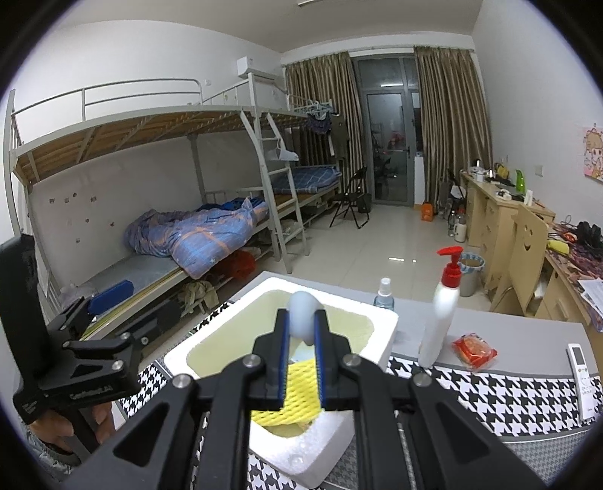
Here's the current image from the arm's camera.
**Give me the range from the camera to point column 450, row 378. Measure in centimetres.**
I'd say 27.3 centimetres.

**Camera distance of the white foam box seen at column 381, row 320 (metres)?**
Its depth is about 0.210 metres.

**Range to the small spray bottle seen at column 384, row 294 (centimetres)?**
About 33.7 centimetres.

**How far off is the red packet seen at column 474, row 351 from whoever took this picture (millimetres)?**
The camera is 281 millimetres from the red packet seen at column 474, row 351.

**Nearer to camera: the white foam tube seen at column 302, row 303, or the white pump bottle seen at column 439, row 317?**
The closer one is the white foam tube.

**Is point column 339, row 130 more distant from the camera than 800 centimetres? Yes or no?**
No

